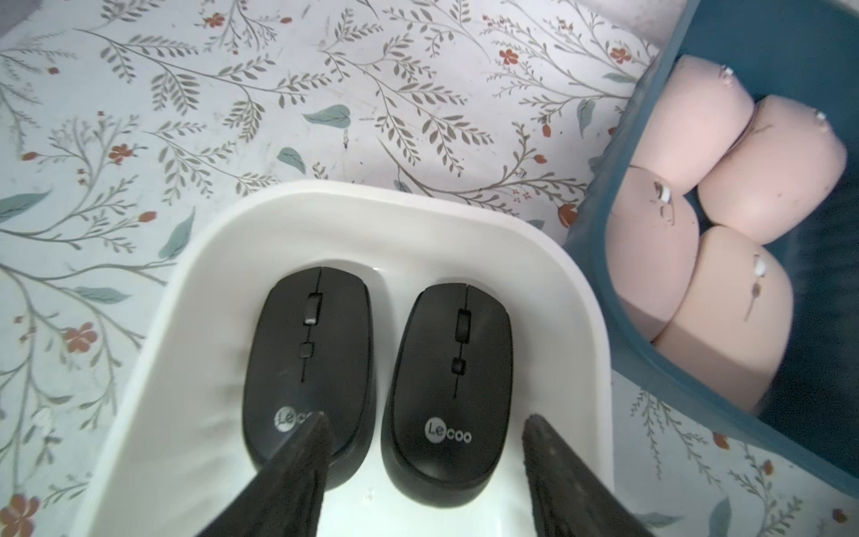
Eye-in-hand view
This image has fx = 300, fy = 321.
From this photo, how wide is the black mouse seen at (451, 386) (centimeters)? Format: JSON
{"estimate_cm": 5.8}
